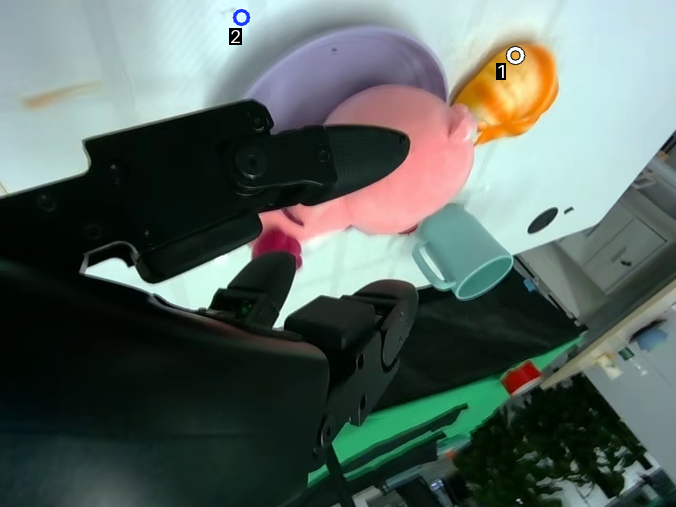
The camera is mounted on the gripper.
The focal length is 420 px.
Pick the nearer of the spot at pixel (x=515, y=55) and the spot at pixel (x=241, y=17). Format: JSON {"result": "spot at pixel (x=241, y=17)"}
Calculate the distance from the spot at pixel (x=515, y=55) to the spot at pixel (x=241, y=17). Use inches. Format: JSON {"result_in": 8.9}
